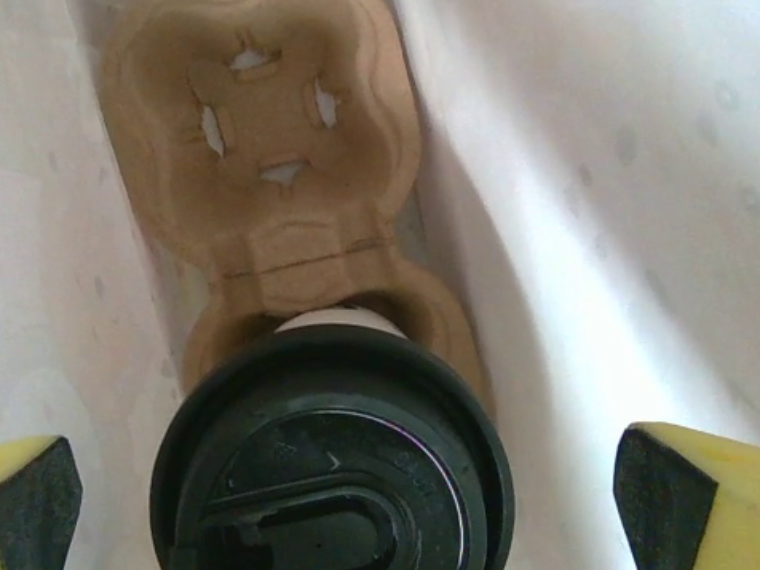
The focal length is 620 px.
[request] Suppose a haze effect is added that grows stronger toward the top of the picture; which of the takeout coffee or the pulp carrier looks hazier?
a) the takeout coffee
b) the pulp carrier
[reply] b
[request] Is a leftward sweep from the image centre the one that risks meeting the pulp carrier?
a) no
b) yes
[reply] b
